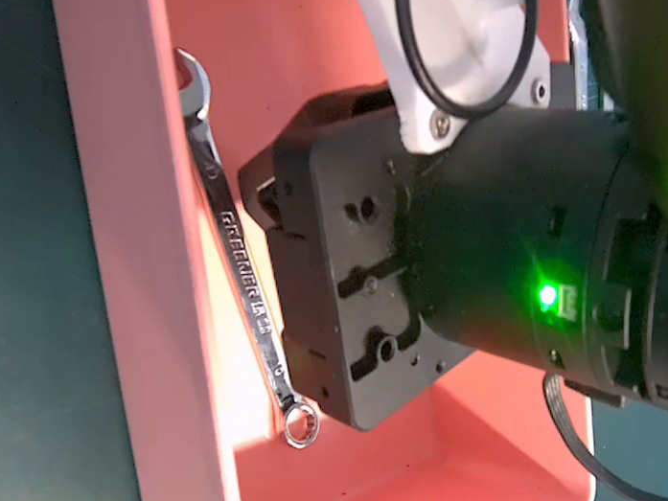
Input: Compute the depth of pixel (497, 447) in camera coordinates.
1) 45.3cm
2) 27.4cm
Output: 2
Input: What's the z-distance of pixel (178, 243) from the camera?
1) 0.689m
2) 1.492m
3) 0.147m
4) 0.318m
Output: 3
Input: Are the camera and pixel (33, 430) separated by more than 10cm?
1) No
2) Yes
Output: 2
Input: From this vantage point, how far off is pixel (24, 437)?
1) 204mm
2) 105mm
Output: 1
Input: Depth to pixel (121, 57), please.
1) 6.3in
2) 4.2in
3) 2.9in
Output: 1
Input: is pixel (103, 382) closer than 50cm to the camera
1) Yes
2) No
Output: 1
